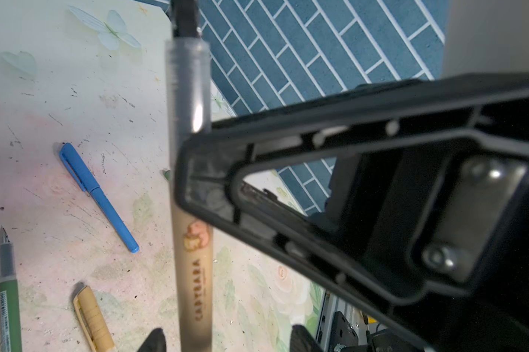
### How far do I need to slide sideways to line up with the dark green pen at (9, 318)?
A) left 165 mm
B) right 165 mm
A)

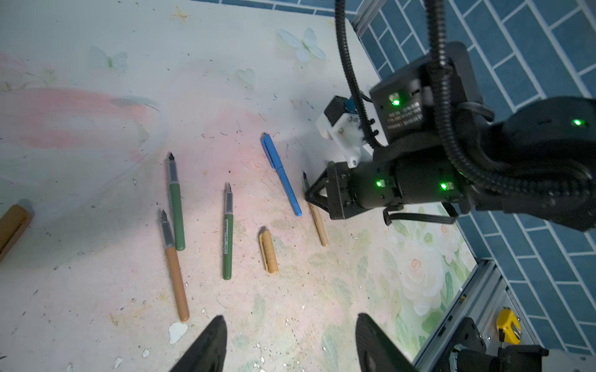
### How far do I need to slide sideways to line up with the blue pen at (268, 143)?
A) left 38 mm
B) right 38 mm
A)

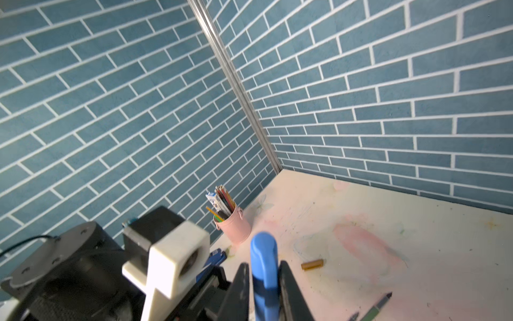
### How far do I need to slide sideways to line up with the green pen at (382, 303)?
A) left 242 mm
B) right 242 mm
B)

